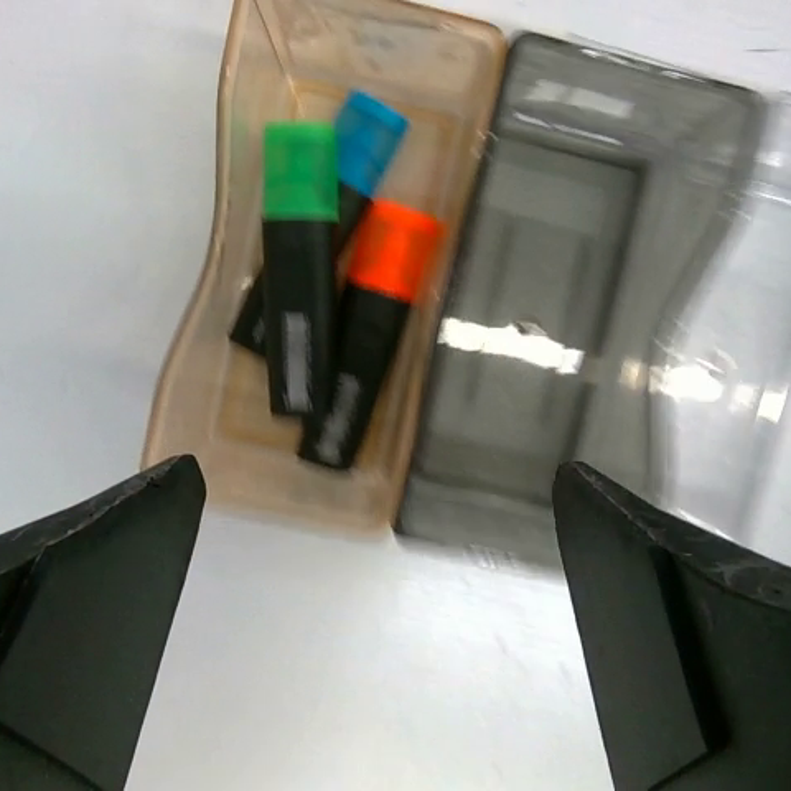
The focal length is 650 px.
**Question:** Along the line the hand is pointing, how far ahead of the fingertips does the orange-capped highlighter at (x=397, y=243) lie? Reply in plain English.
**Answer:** Approx. 0.105 meters.

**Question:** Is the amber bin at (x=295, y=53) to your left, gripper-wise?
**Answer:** Yep

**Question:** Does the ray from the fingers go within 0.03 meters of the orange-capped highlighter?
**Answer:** Yep

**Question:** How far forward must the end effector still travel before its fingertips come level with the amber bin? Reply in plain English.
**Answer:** Estimated 0.161 meters.

